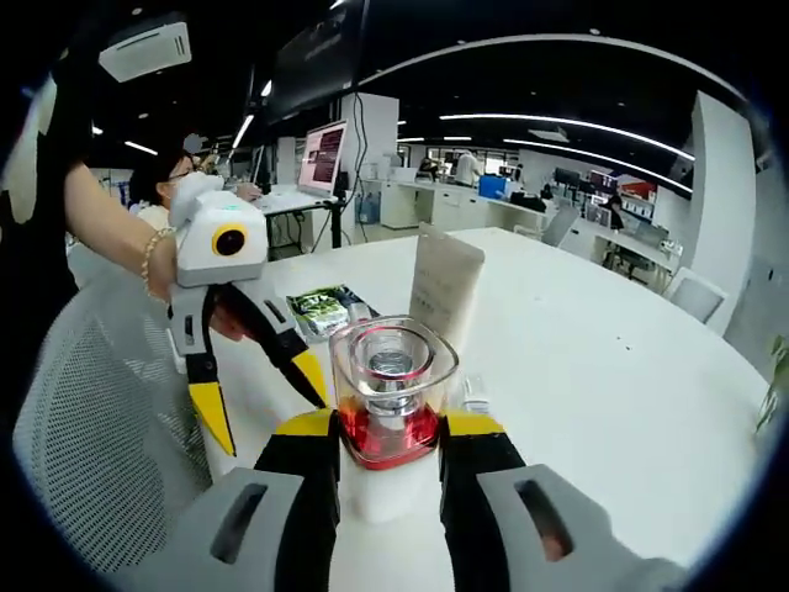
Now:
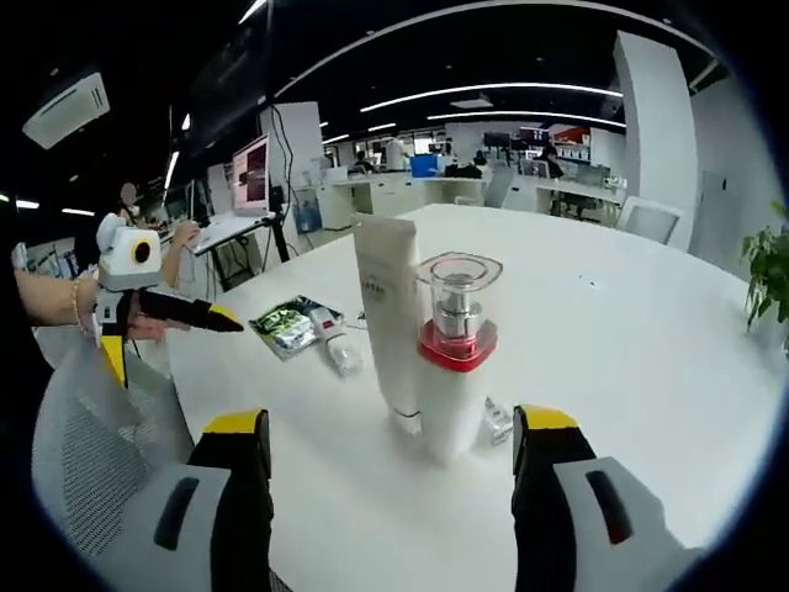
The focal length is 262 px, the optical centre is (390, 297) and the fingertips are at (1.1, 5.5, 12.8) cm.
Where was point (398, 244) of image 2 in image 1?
[462, 269]
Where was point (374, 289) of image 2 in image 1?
[424, 304]
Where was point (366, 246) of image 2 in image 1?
[427, 261]
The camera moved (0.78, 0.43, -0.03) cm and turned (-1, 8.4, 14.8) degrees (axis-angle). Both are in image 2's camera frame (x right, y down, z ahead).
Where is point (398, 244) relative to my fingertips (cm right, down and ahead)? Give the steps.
Same point in image 1: (462, 269)
Lens distortion: too large to triangulate
Estimated depth ~ 13.4 cm
Right of the camera = (x - centre x) * depth / focal length = (398 - 390) * 13.4 / 262 = 0.4 cm
Down from the camera = (y - centre y) * depth / focal length = (244 - 297) * 13.4 / 262 = -2.7 cm
Offset = (right, down, depth) - fingertips = (0.4, -2.7, 13.4) - (1.1, 5.5, 12.8) = (-0.7, -8.2, 0.6) cm
Between the fingers? no
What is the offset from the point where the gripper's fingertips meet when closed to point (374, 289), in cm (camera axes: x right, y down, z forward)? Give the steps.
Same point in image 1: (424, 304)
Lens distortion: small
With the camera's turn undone = (424, 304) rotated by (1, -8.4, -14.8) degrees = (386, 296)
Parallax in x = 386 - 374 = 12 px
Pixels from centre = 386 - 390 = -4 px
Depth = (focal length * move right - pixels from centre * move ahead) / parallax = (262 * 0.78 - (-4) * (-0.03)) / 12 = (204.36 - 0.12) / 12 = 204.24 / 12 = 17.0 cm
Right of the camera = (x - centre x) * depth / focal length = (374 - 390) * 17.0 / 262 = -1.0 cm
Down from the camera = (y - centre y) * depth / focal length = (289 - 297) * 17.0 / 262 = -0.5 cm
Offset = (right, down, depth) - fingertips = (-1.0, -0.5, 17.0) - (1.1, 5.5, 12.8) = (-2.1, -6.0, 4.2) cm
Between the fingers? no
